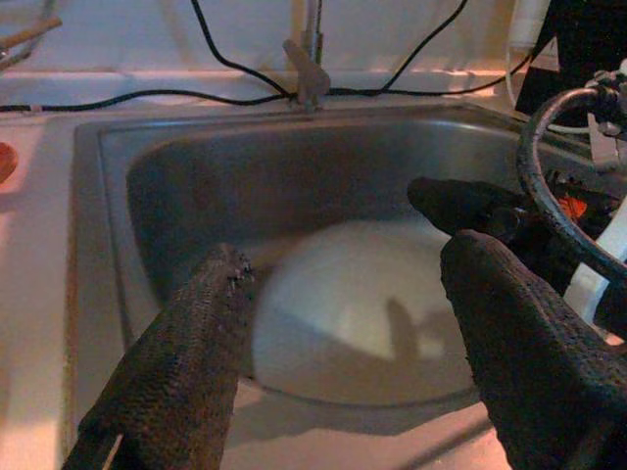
Comparing pixel 480,159 with pixel 41,125, the object at greater depth is pixel 480,159.
The vector from pixel 544,440 to pixel 288,140 has a length of 0.427 m.
Pixel 182,356 is at a depth of 0.064 m.
Taking depth into account, pixel 41,125 and pixel 128,164 are 0.122 m apart.
Pixel 95,125 is at a depth of 0.383 m.
The depth of pixel 128,164 is 0.332 m.
